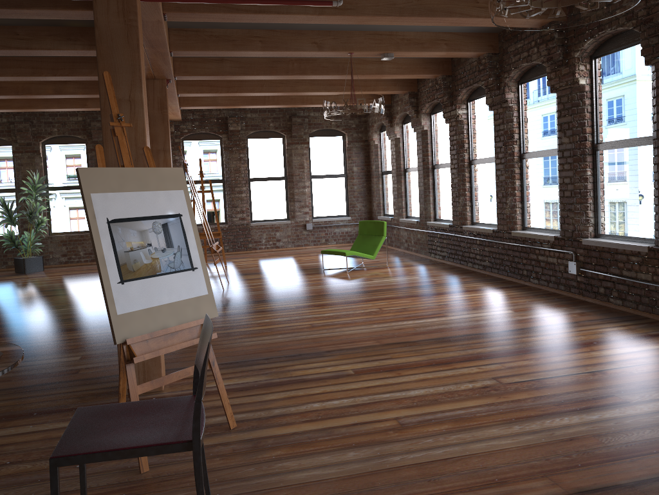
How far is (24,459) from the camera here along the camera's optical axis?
311 cm

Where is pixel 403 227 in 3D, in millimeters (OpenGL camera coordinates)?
(1552, -127, -11907)

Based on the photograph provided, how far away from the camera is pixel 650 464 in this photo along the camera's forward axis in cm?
272

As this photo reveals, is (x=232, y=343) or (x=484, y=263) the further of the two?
(x=484, y=263)

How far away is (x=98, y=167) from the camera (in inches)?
124

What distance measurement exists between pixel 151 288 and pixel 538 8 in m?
2.90

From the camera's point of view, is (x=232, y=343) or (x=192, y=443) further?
(x=232, y=343)

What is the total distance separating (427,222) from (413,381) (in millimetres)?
6807

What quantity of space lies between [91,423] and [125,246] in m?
1.53

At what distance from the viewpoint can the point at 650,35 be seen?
517cm

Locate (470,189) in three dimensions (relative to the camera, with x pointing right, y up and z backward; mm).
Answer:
(2285, 506, -9224)

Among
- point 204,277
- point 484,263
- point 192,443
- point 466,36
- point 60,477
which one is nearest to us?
point 192,443

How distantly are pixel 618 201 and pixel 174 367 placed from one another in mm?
4759

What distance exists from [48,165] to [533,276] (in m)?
10.4

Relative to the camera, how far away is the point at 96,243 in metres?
2.99

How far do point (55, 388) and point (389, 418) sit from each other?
100 inches

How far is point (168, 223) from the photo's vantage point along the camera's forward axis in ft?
11.1

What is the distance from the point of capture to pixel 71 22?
6.38 metres

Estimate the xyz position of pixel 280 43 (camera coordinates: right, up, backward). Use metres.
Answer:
(-0.60, 2.21, -7.09)

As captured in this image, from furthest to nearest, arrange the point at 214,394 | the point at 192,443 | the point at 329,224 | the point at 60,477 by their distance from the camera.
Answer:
the point at 329,224 → the point at 214,394 → the point at 60,477 → the point at 192,443

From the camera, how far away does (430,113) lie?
34.7ft

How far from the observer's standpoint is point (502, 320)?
18.6 feet

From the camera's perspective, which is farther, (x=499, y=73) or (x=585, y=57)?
(x=499, y=73)
